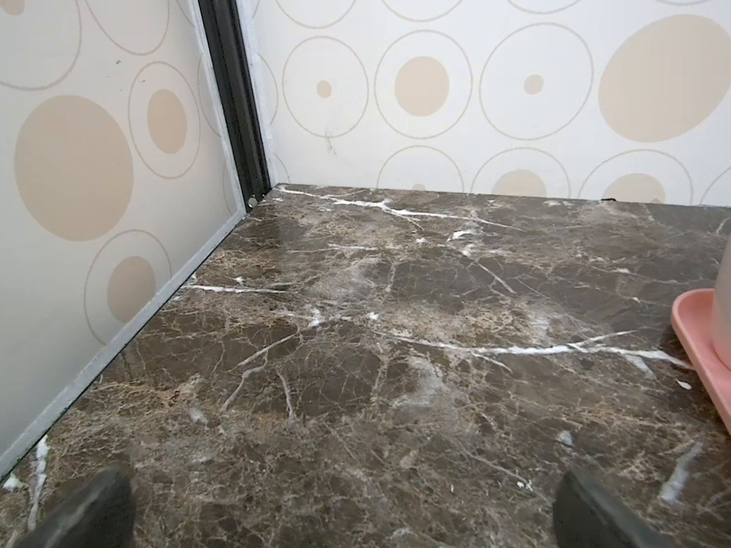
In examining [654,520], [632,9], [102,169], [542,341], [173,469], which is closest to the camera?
[654,520]

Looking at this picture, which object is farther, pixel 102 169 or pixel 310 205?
pixel 310 205

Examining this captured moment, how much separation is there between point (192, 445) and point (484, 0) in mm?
424

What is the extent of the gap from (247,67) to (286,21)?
6.5 centimetres

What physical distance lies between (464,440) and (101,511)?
189 millimetres

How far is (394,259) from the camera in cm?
36.8

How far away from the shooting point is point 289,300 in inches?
13.12

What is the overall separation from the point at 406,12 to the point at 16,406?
45.7cm

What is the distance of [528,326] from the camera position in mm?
297

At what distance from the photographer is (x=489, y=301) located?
1.046 feet

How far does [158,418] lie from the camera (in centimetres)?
25.3

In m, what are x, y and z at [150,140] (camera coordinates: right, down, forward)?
(-0.205, -0.119, 0.385)

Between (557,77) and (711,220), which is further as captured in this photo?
(557,77)

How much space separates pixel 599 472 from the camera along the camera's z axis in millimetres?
217

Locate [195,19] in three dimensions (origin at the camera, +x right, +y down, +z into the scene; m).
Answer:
(-0.181, -0.253, 0.426)

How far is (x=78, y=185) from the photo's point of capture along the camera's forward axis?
0.318 m

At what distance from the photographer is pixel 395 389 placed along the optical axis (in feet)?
0.858

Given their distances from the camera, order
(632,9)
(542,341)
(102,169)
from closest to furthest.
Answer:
(542,341) < (102,169) < (632,9)

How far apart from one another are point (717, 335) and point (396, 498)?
0.200 meters

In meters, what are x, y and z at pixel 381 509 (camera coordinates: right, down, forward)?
(0.007, 0.105, 0.208)

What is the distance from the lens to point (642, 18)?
1.238 ft

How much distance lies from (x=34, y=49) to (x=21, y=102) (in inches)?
1.47

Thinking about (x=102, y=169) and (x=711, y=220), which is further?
(x=711, y=220)
